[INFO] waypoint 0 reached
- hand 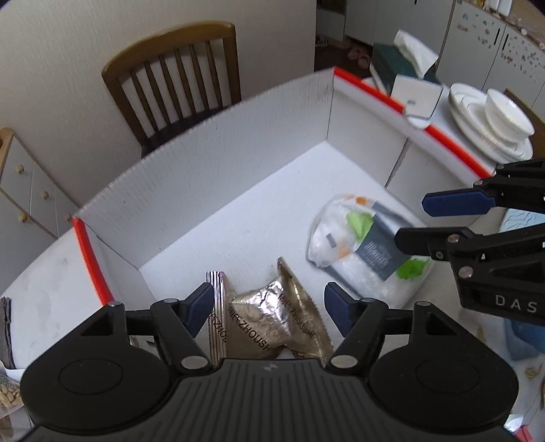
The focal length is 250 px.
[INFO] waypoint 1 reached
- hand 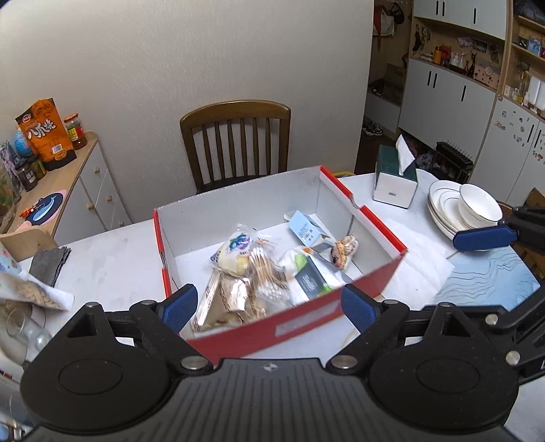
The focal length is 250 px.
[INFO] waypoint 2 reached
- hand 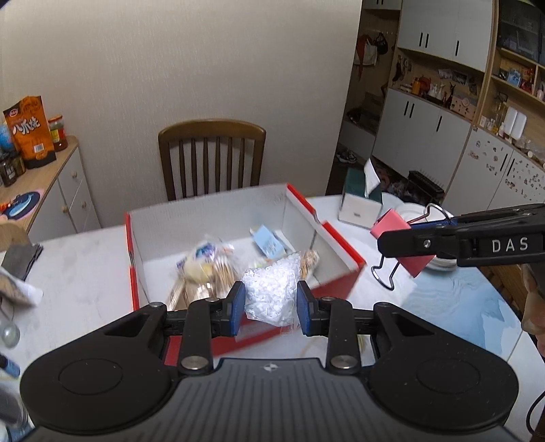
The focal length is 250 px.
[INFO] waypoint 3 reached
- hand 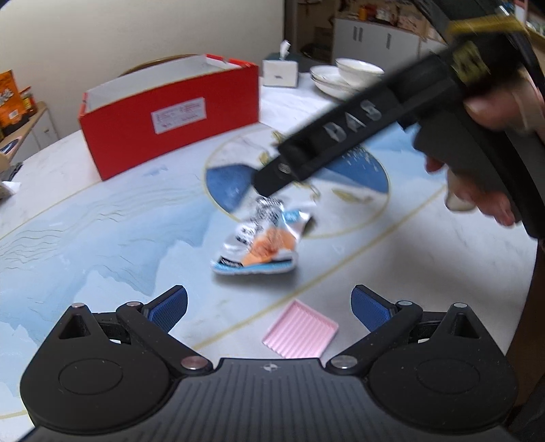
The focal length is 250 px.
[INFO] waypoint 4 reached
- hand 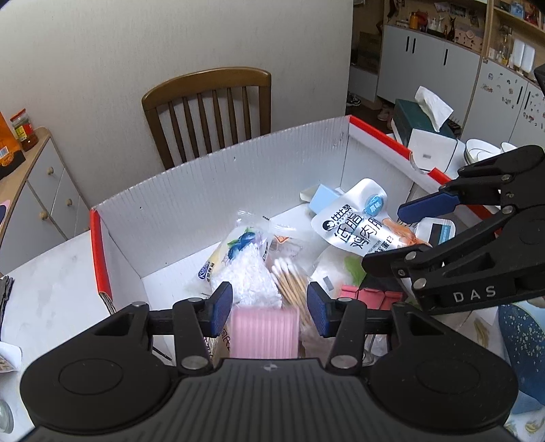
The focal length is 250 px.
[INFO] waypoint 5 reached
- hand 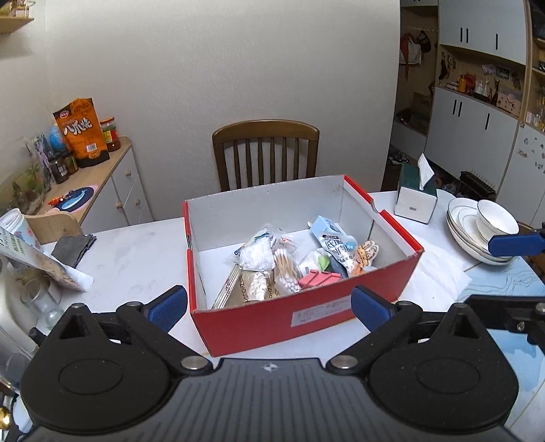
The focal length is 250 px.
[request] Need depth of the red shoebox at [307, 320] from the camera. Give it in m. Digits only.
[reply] 0.281
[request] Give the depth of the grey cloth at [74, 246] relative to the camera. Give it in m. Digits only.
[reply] 0.434
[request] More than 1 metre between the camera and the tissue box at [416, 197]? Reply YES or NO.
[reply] NO
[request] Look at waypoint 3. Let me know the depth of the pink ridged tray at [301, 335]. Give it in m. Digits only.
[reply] 0.180
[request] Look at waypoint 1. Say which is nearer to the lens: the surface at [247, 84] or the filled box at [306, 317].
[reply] filled box at [306, 317]
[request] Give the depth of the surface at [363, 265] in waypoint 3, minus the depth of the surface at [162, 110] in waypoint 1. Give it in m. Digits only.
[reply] -0.659
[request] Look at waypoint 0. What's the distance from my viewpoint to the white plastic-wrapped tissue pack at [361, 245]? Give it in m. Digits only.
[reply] 0.204
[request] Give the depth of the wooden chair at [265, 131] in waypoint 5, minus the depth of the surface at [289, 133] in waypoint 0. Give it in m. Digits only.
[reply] 0.778
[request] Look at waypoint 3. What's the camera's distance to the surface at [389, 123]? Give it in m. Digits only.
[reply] 0.083
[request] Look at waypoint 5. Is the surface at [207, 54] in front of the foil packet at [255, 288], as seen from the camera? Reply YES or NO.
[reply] NO
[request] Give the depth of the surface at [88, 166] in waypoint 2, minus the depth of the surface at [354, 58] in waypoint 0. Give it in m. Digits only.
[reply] -1.018
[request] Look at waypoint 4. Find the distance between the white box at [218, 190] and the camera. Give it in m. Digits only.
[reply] 0.234
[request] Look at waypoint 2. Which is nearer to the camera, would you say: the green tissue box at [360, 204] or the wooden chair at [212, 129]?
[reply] green tissue box
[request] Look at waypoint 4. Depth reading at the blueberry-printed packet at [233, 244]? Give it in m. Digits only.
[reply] 0.218
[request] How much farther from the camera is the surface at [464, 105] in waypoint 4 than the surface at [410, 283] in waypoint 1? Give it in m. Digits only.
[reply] 1.029
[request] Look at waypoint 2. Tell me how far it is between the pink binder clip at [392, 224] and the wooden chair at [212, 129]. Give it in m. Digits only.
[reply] 0.973
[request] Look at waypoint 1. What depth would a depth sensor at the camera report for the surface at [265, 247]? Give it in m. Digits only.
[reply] 0.371
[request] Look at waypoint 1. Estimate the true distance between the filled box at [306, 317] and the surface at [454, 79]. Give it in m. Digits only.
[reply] 2.341
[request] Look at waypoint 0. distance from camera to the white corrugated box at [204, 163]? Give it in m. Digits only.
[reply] 0.209
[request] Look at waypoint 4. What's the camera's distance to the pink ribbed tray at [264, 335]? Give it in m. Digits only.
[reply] 0.138
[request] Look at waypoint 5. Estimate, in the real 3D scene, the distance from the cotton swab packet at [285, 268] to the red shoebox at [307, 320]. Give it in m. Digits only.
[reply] 0.083
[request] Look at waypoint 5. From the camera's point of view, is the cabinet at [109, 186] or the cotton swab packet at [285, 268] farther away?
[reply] cabinet
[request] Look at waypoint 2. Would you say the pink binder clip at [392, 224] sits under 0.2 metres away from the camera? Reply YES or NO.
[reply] YES
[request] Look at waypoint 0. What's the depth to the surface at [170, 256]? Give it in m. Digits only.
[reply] 0.245
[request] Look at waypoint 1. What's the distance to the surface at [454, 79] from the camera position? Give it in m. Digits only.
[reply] 1.445
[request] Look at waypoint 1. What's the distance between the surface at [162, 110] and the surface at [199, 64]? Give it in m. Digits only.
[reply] 0.242
